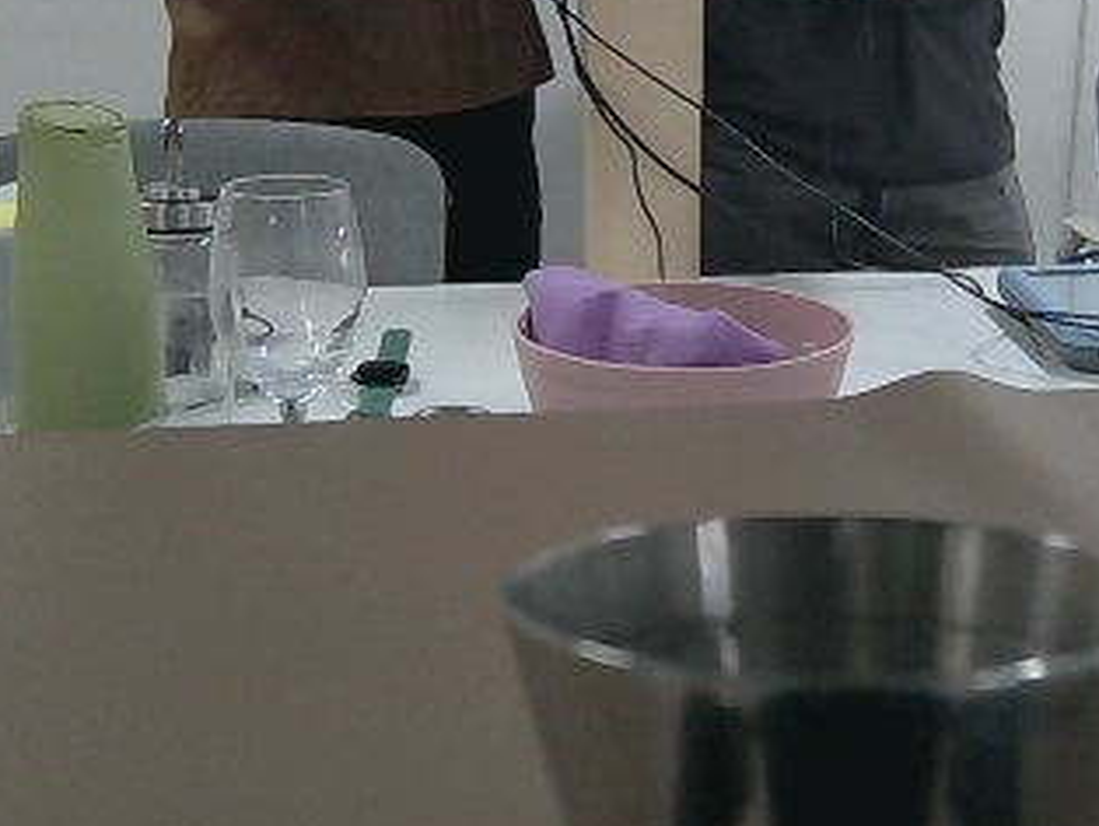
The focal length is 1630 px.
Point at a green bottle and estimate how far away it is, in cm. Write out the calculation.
Location: (82, 285)
Edge pixels: (14, 269), (150, 262)
Apparent size = sqrt((150 - 14)^2 + (269 - 262)^2) = 136 px
Real size: about 6.0 cm
Distance = focal length * real size / apparent size = 1630 * 6.0 / 136 = 71.9 cm
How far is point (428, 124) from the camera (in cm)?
171.3
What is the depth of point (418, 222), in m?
1.435
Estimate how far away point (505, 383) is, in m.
1.140
